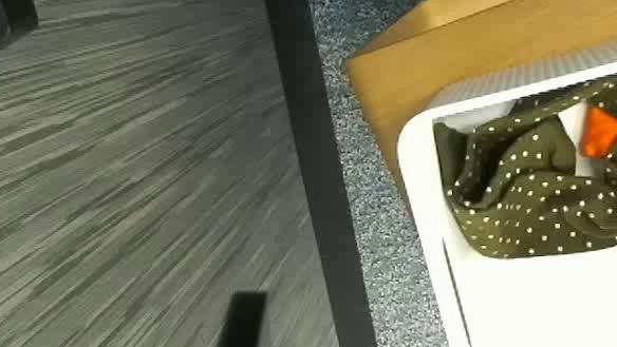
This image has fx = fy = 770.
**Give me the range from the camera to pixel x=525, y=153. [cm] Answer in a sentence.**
The distance from the camera to pixel x=525, y=153 is 56.3 cm.

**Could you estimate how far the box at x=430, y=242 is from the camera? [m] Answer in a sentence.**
The box at x=430, y=242 is at a depth of 0.520 m.

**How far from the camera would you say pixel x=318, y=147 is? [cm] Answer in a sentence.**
The distance between the lens and pixel x=318, y=147 is 123.4 cm.

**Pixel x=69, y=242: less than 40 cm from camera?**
No.

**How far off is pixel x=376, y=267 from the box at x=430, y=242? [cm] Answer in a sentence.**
Between the box at x=430, y=242 and pixel x=376, y=267, the distance is 88.2 cm.

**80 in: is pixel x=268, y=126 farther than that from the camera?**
No.

